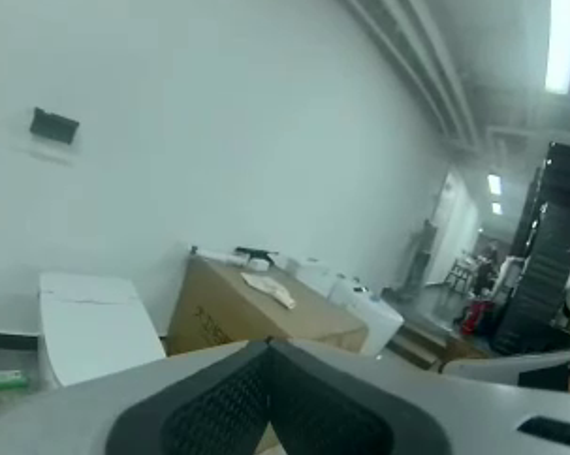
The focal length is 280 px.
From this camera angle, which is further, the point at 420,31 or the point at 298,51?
the point at 420,31

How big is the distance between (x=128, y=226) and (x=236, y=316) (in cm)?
64.8

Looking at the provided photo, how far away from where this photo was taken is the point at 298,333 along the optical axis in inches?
40.75

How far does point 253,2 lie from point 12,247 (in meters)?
1.642

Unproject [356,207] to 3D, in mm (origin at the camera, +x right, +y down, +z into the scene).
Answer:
(631, -169, 2482)

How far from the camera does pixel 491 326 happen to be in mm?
2941

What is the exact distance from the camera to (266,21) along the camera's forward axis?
130.8cm

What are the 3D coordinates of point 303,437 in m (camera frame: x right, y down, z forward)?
(0.007, 0.072, 0.087)

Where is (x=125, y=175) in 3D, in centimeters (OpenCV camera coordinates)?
(-70.6, -22.2, 112.6)

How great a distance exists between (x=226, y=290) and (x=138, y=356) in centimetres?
50.8

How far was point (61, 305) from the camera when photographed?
818mm

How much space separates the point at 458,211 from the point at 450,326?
80.69 inches

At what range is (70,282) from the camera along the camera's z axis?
953 mm

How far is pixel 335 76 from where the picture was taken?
1796 millimetres

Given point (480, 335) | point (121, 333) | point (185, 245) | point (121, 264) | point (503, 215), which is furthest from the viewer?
point (503, 215)

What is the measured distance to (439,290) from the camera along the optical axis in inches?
174.37

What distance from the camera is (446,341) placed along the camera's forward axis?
2.822 metres

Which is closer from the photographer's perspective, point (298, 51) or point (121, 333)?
point (121, 333)

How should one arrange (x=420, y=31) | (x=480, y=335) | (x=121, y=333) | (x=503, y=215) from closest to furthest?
(x=121, y=333) < (x=420, y=31) < (x=480, y=335) < (x=503, y=215)

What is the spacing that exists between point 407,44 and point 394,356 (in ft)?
9.505

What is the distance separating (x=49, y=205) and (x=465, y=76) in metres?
3.288

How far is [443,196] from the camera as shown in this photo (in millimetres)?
4002

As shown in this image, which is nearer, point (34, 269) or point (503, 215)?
point (34, 269)
